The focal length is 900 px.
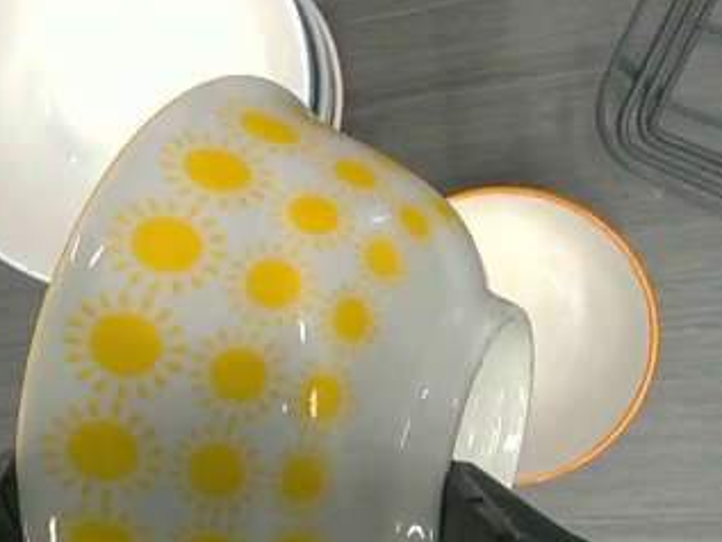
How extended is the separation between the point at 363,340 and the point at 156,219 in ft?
0.11

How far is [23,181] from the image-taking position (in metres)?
0.26

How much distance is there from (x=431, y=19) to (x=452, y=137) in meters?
0.05

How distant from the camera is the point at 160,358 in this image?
0.12 m

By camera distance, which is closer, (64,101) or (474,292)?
(474,292)

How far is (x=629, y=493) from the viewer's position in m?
0.38

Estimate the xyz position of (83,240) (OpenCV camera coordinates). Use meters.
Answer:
(-0.039, -0.004, 0.123)

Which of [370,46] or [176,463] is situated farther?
[370,46]

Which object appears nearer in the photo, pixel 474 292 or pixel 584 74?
pixel 474 292

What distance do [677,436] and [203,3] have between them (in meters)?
0.26

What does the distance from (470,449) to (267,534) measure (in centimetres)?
4.9

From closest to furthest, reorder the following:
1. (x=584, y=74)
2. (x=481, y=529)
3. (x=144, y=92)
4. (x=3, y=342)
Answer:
(x=481, y=529) < (x=144, y=92) < (x=584, y=74) < (x=3, y=342)

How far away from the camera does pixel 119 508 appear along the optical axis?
120 mm

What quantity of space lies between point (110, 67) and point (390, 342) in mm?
167

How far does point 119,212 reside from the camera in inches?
4.91

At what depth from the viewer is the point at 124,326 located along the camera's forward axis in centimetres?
12.0

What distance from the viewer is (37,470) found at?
120 mm

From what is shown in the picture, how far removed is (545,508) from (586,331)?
0.09 m

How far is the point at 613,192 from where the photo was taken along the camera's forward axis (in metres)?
0.38

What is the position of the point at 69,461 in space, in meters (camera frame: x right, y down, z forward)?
(-0.041, 0.026, 0.119)

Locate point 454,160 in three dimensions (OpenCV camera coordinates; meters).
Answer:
(0.038, -0.045, 0.388)

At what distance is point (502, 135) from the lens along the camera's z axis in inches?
15.12

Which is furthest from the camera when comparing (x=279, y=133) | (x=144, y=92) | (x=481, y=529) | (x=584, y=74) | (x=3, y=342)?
(x=3, y=342)
